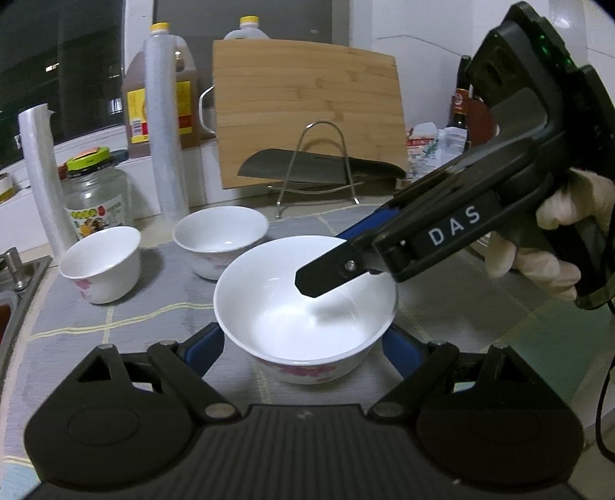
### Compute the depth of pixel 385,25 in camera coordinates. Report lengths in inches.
19.3 inches

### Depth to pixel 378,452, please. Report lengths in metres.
0.046 metres

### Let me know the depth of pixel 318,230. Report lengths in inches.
16.1 inches

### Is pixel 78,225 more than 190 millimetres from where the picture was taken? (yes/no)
yes

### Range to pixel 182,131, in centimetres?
41.9 centimetres

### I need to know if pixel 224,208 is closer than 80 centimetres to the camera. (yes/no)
yes

